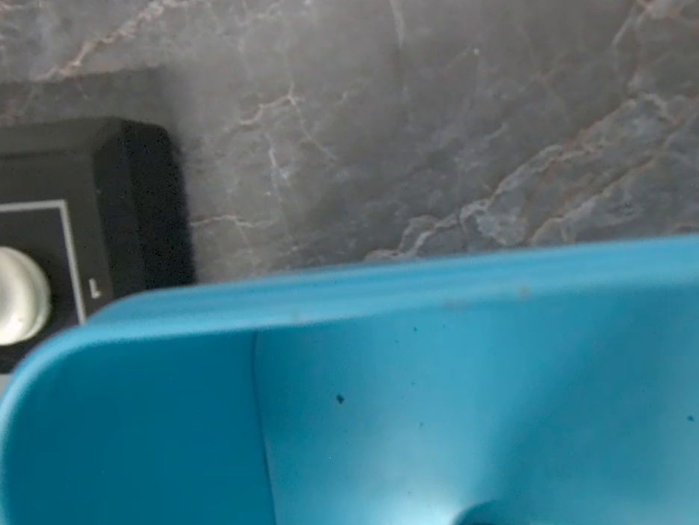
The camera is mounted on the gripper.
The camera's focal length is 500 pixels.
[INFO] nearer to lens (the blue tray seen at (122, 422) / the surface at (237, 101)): The blue tray seen at (122, 422).
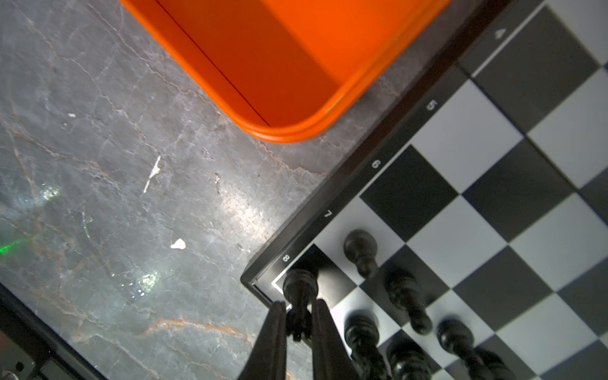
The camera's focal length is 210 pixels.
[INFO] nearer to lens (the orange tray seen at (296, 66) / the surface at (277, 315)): The surface at (277, 315).
